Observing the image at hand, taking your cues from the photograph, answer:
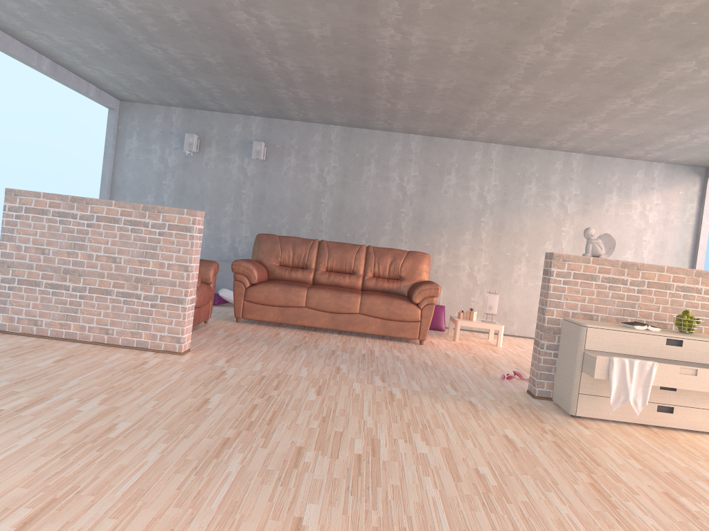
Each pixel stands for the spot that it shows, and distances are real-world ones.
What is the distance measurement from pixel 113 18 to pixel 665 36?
3.96 metres

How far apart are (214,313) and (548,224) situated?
4.37 m

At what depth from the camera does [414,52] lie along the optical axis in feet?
15.5

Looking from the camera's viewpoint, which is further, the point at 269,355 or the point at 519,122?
the point at 519,122

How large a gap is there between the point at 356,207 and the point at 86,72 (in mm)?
3518

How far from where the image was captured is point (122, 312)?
445 centimetres

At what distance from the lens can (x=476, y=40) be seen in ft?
14.1

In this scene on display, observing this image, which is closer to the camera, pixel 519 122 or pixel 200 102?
pixel 519 122

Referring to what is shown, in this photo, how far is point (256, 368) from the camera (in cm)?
430

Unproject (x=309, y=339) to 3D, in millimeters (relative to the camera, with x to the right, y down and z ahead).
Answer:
(-430, 707, 5829)

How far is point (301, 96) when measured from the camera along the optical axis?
6613mm

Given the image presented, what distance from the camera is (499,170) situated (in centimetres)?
798

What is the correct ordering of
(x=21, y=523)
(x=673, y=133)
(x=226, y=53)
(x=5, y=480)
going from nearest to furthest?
(x=21, y=523) < (x=5, y=480) < (x=226, y=53) < (x=673, y=133)

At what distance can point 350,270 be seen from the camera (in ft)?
23.0

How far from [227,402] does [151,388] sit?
47 cm

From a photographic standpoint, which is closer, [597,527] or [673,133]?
[597,527]

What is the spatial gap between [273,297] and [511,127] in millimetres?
3270

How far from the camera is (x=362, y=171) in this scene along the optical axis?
8023mm

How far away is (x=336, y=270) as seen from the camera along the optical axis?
7.04 metres

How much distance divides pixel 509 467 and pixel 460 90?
12.4ft

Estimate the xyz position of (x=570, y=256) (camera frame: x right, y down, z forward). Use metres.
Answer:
(1.54, -0.06, 4.37)

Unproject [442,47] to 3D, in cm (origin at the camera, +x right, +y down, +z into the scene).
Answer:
(65, -161, 453)

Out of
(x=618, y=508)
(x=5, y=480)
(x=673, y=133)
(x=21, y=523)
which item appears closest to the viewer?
(x=21, y=523)
